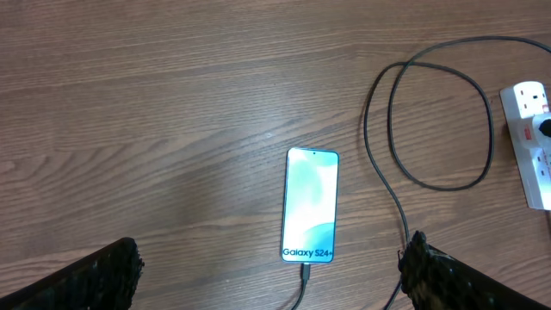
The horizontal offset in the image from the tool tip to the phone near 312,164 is 52 mm right.
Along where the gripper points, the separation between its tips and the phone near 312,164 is 282 mm.
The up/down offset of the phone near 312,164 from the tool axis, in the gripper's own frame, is 114 mm down.
